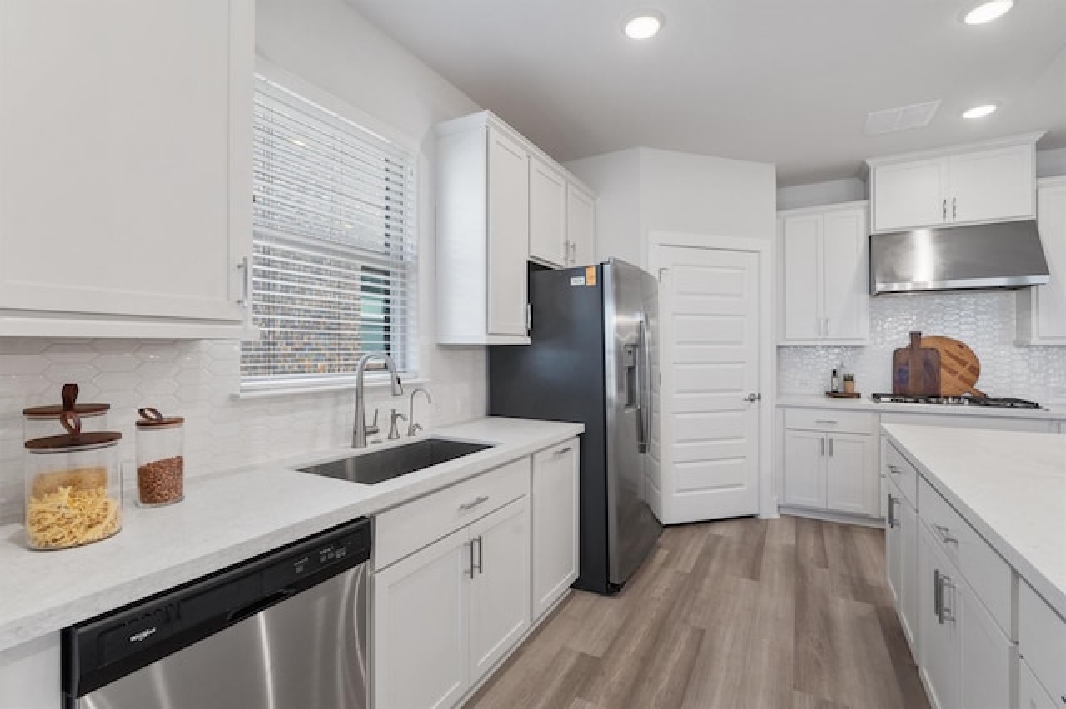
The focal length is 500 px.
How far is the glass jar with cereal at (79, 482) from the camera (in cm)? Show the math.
Edges: (73, 413), (73, 548)
True size ≈ 28.3 cm
Apparent size = 548 − 413 = 135 px
Distance from the camera = focal length × true size ÷ apparent size = 500 × 28.3 ÷ 135 = 104.8 cm
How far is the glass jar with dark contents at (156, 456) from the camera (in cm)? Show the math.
Edges: (156, 408), (156, 506)
True size ≈ 24.7 cm
Apparent size = 506 − 408 = 98 px
Distance from the camera = focal length × true size ÷ apparent size = 500 × 24.7 ÷ 98 = 126.0 cm
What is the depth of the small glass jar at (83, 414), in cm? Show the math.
Edges: (22, 417), (110, 405)
True size ≈ 20.1 cm
Apparent size = √((110 − 22)² + (417 − 405)²) = 89 px
Distance from the camera = focal length × true size ÷ apparent size = 500 × 20.1 ÷ 89 = 112.9 cm
